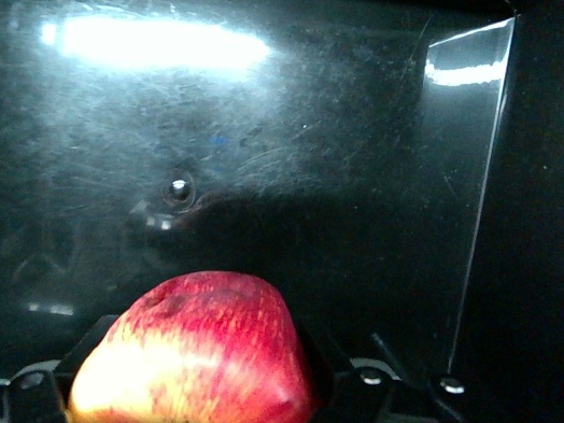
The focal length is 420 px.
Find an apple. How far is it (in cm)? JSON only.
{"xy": [194, 356], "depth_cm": 10.1}
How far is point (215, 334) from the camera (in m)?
0.107
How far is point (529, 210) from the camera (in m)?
0.179
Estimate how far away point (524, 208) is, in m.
0.181
